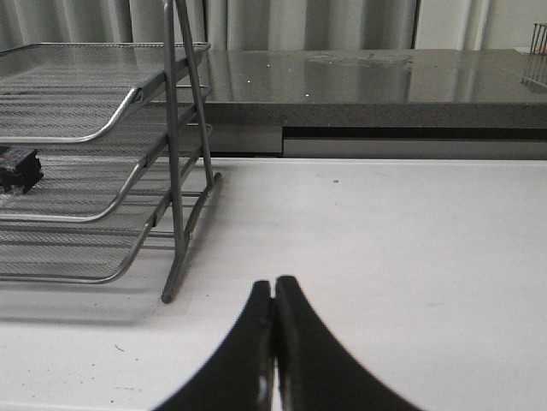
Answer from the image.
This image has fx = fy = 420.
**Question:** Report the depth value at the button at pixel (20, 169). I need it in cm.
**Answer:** 37.1cm

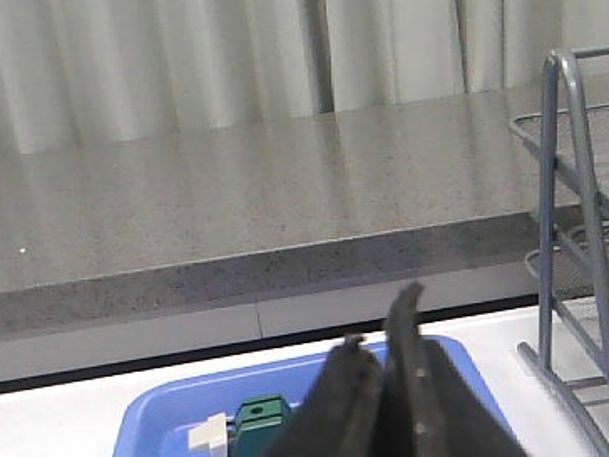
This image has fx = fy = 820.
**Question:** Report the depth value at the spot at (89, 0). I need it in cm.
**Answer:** 122.4cm

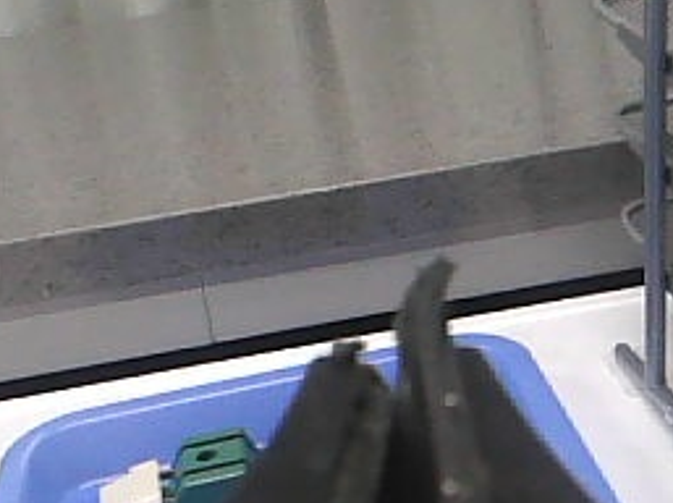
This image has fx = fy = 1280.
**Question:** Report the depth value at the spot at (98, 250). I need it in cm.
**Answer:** 73.3cm

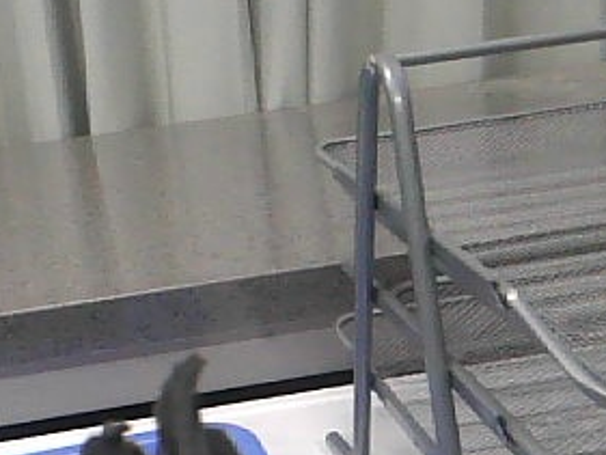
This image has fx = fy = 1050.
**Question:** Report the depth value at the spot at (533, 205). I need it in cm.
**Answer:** 63.4cm

